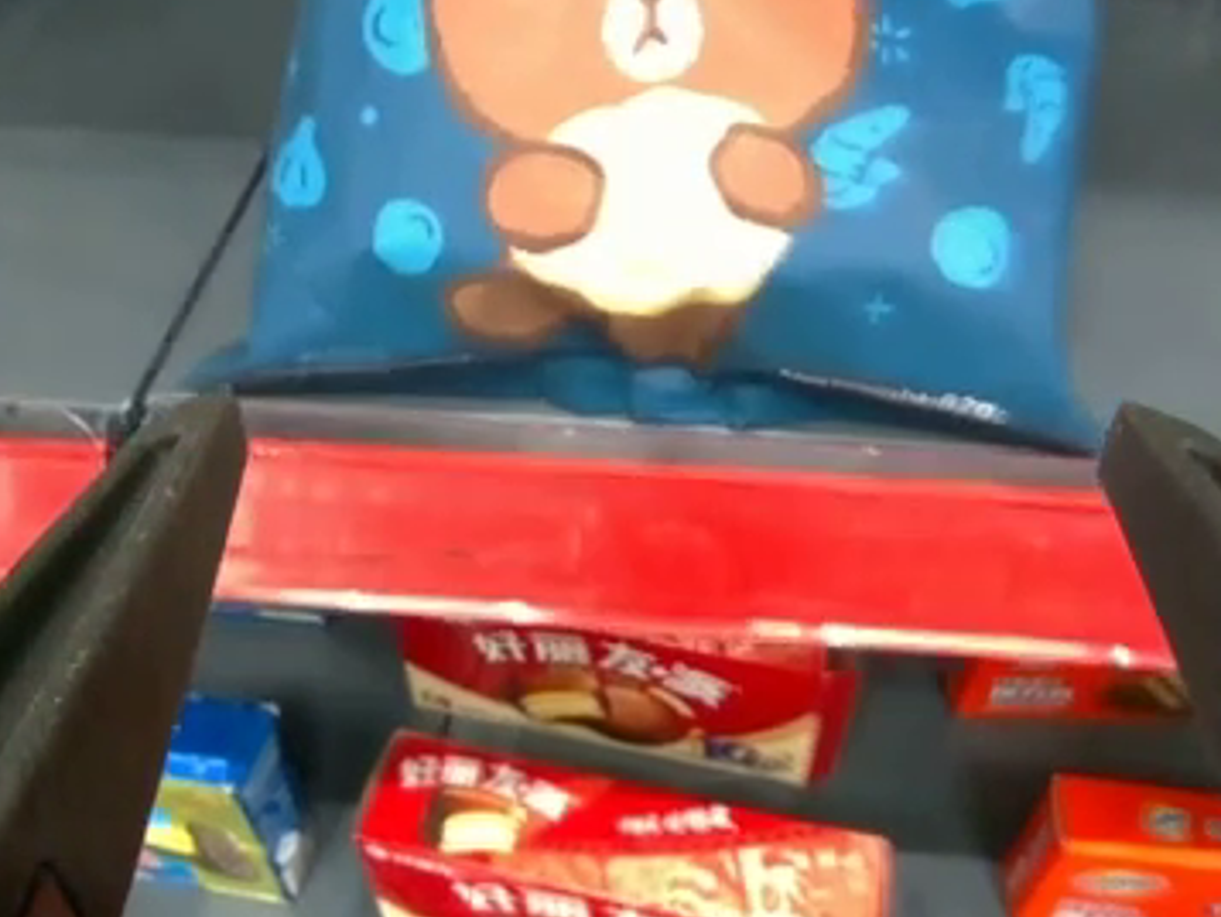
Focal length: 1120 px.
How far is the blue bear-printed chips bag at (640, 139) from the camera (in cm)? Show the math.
Physical size ≈ 16.8 cm
Edge pixels: (279, 134), (1075, 147)
Size in the image = √((1075 − 279)² + (147 − 134)²) = 796 px
Distance from the camera = focal length × physical size / size in the image = 1120 × 16.8 / 796 = 23.6 cm
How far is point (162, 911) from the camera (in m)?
0.606
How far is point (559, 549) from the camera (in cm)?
26.9
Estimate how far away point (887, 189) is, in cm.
22.3
